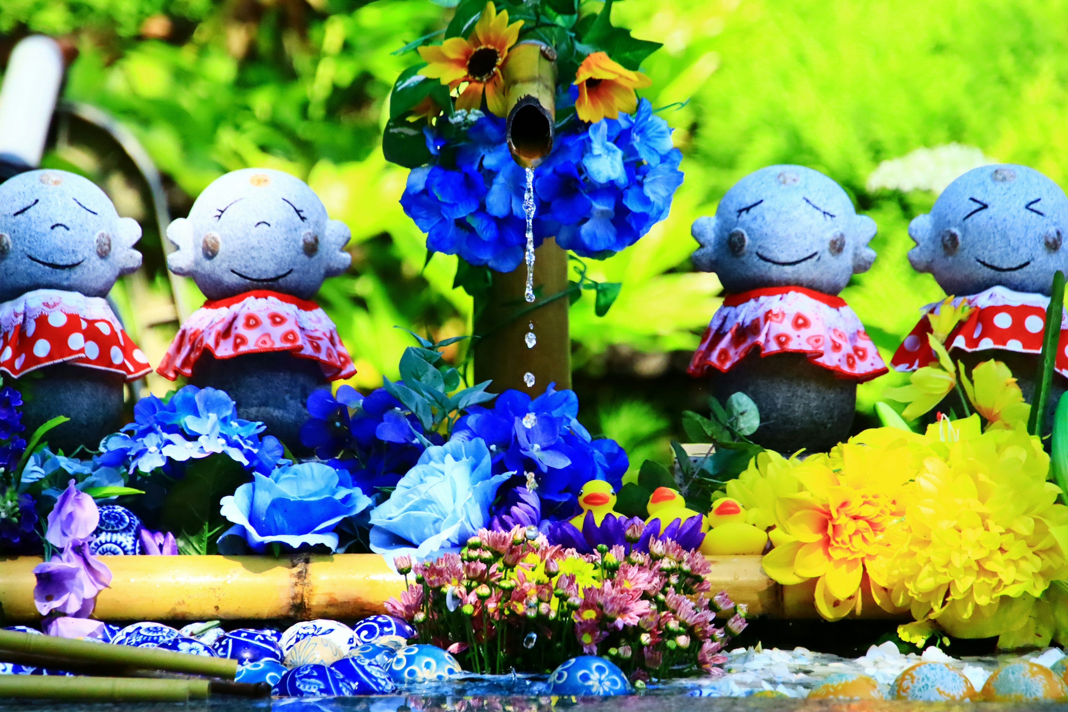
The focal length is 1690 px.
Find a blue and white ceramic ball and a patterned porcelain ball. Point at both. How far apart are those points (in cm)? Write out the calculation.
Blue and white ceramic ball: pixel (588, 678), depth ~ 127.9 cm
Patterned porcelain ball: pixel (932, 684), depth ~ 128.8 cm
Difference across the image ~ 26.3 cm
Depth difference = 128.8 - 127.9 = 0.9 cm
Total distance = sqrt(difference across the image**2 + depth difference**2) = sqrt(26.3**2 + 0.9**2) = 26.3 cm
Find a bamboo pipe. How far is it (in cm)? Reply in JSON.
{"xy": [530, 101], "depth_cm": 153.3}
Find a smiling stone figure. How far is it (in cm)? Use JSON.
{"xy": [787, 305], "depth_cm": 196.0}
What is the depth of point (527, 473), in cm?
155.8
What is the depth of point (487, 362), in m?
1.79
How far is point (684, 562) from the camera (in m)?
1.41
